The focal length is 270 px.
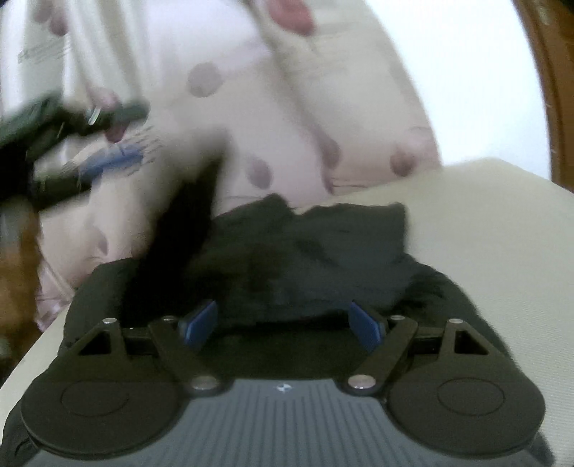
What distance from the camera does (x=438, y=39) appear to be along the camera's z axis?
33.6 centimetres

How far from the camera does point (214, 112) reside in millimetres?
447

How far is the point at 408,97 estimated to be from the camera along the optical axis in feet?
1.287

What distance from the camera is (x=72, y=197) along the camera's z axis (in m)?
0.154

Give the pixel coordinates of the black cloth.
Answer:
[186,216]

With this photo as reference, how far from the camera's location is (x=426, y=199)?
429 mm

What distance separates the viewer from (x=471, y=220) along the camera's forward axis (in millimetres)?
355

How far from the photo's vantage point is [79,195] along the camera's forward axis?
160 mm

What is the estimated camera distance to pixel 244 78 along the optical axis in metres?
0.412

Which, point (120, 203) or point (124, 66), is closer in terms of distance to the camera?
point (124, 66)

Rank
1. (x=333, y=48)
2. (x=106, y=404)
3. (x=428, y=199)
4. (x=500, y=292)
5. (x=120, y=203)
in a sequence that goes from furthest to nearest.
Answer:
(x=120, y=203)
(x=428, y=199)
(x=333, y=48)
(x=500, y=292)
(x=106, y=404)

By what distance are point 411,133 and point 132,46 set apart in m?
0.575

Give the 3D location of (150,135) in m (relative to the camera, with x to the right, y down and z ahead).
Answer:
(-0.287, -0.226, 0.457)

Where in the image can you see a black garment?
(305,252)

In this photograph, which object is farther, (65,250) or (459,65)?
(65,250)

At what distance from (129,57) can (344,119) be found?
0.445 m

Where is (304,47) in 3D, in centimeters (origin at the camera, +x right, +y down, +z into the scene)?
(2.1, -31.0, 33.3)

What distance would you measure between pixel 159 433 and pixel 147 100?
22.25 inches
